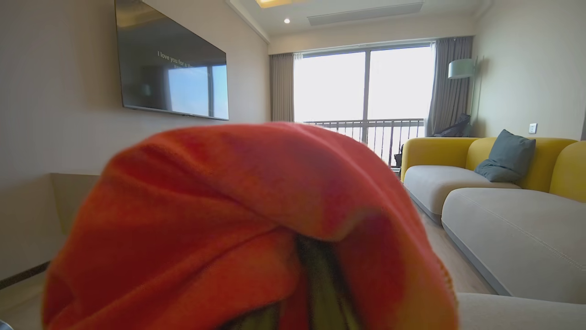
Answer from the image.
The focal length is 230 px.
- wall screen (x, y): (172,69)
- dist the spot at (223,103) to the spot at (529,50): 3.02 meters
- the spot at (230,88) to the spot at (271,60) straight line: 1.44 meters
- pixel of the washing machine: washing machine not found
